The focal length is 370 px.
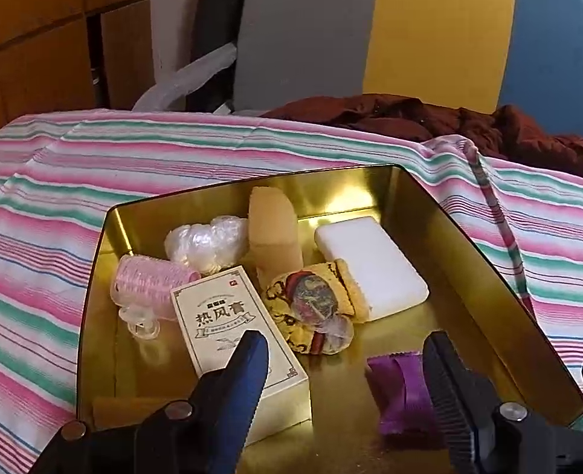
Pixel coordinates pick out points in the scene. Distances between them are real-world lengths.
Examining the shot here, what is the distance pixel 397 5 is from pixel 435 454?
39.52 inches

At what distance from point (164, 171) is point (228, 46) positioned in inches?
29.44

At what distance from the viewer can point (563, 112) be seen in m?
0.811

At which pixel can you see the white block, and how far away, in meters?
(370,268), 0.281 meters

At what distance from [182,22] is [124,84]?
343 millimetres

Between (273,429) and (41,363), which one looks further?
(41,363)

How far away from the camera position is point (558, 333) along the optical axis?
0.251m

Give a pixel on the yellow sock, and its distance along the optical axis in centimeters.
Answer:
(355,292), 23.9 centimeters

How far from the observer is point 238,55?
100.3 cm

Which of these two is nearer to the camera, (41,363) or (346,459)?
(346,459)

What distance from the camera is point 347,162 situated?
0.448 m

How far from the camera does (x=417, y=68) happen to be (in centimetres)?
88.2

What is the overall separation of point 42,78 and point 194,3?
67.1cm

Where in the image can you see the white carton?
(238, 333)

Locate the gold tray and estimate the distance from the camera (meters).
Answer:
(480,264), 0.246 meters

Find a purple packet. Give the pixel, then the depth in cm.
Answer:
(402,390), 18.6 cm

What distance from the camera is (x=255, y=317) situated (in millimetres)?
208

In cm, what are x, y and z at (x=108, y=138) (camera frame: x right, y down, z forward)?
(-29.1, -15.1, 51.8)

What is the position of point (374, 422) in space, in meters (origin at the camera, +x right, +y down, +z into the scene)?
(0.049, 0.117, 0.208)

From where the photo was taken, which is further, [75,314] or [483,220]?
[483,220]

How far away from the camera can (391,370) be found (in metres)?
0.209

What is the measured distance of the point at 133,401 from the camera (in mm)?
183
